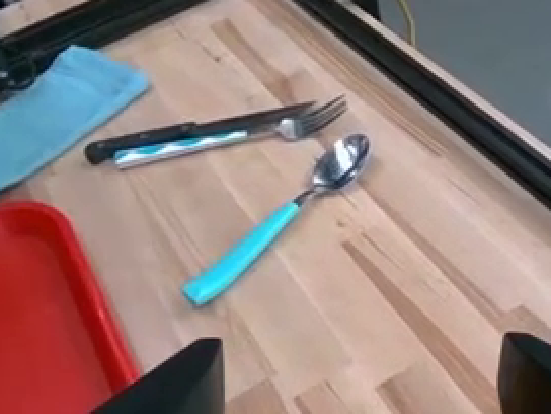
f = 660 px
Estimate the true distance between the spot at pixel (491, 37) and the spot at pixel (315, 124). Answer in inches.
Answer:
Roughly 66.4 inches.
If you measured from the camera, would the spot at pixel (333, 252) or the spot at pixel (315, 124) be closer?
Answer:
The spot at pixel (333, 252).
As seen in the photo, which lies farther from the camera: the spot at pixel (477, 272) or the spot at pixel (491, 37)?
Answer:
The spot at pixel (491, 37).
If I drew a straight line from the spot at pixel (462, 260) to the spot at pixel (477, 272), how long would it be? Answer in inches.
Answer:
Roughly 0.6 inches.
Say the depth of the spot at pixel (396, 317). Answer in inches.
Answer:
Roughly 17.0 inches.
